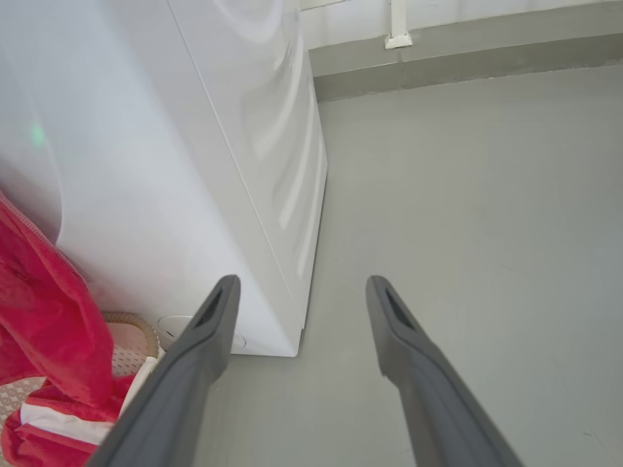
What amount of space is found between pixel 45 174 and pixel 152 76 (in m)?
0.144

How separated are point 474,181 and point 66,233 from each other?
0.603 m

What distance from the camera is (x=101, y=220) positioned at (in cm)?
23.4

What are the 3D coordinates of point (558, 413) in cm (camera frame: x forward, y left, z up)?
(32.5, -24.8, -18.1)

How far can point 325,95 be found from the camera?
89.7 centimetres

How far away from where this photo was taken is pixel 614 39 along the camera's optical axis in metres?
0.741

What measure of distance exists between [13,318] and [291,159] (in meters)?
0.322

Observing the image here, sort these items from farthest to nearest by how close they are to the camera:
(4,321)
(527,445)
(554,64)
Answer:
(554,64)
(527,445)
(4,321)

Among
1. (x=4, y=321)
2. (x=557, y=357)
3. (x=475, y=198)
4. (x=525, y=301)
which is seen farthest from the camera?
(x=475, y=198)

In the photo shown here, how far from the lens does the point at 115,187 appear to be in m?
0.205

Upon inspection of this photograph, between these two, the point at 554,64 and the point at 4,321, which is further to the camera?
the point at 554,64

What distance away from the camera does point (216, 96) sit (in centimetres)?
22.0

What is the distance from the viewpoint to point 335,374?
1.289 feet

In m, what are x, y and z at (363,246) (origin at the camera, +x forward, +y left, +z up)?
(0.529, -0.083, -0.023)

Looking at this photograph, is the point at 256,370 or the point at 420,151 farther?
the point at 420,151

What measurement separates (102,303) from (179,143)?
0.264 meters

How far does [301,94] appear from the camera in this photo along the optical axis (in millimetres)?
468

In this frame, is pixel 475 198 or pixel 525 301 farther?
pixel 475 198

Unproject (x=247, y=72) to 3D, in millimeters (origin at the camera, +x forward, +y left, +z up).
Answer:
(274, 56, 141)

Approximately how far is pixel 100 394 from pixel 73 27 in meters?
0.310

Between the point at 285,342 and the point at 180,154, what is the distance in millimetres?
254

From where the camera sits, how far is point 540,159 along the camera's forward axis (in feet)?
1.925

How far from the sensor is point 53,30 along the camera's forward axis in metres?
0.135
